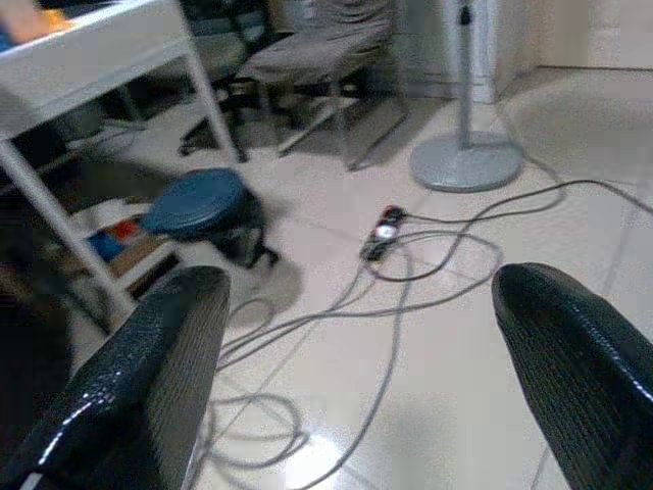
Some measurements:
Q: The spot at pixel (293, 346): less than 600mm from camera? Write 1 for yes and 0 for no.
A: 0
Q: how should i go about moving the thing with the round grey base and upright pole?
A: grip the pole, keep it upright
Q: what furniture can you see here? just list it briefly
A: white table, chairs, small stool
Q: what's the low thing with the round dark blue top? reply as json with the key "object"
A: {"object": "stool"}
